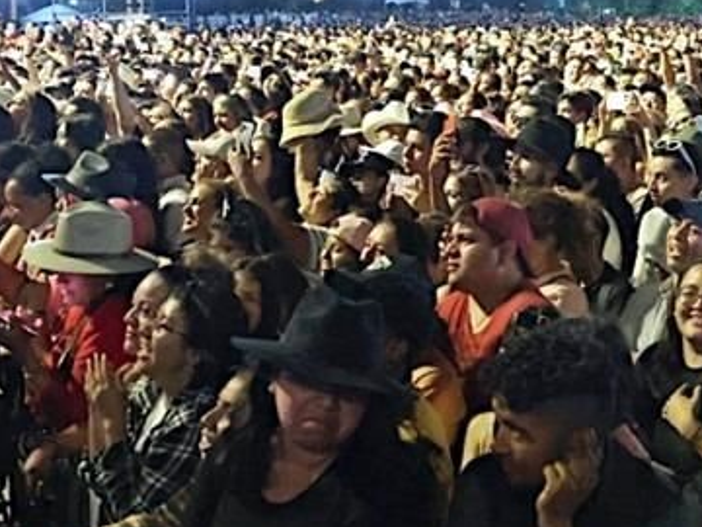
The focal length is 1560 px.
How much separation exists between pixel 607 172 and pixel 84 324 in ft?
10.5

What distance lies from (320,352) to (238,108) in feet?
27.5

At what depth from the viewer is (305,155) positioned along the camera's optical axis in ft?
30.5

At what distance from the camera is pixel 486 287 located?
5.32 m

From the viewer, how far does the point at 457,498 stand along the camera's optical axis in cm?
364

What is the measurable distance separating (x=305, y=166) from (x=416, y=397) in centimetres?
503

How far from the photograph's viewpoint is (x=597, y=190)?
7.61m

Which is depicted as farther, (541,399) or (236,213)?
(236,213)

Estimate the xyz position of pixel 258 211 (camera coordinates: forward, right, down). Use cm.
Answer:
(662, -38, -22)

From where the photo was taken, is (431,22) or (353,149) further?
(431,22)

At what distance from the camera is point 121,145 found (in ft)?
27.1

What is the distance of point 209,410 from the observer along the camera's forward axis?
4.34 m

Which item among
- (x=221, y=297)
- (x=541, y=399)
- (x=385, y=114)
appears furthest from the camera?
(x=385, y=114)

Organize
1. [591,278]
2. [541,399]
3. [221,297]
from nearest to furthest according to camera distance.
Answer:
[541,399] → [221,297] → [591,278]

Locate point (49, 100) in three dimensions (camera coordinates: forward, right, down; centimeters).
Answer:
(1159, -217, -119)

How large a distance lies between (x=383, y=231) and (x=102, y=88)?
7532 millimetres

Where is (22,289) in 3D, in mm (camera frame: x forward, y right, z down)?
(6860, -1382, 103)

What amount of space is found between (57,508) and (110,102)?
7.43 meters

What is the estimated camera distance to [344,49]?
24890 mm

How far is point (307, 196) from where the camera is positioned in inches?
335

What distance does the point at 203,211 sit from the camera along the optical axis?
722cm

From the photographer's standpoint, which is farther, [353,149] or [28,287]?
[353,149]

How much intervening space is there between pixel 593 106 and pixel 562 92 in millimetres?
858
